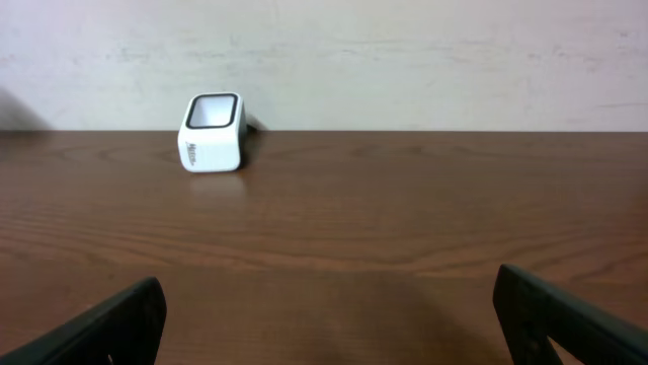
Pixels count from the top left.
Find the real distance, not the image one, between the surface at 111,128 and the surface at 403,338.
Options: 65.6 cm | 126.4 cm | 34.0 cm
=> 65.6 cm
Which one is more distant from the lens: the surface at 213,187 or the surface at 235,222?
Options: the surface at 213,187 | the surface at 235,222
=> the surface at 213,187
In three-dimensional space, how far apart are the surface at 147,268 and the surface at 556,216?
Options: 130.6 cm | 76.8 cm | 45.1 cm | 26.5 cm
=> 45.1 cm
